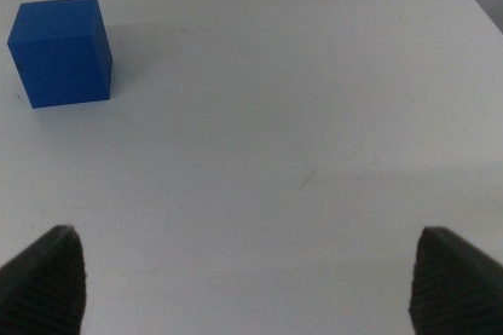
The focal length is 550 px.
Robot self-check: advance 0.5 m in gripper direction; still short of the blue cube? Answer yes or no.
No.

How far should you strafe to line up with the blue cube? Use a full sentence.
The TCP must translate sideways to align with the blue cube, by 0.108 m to the left.

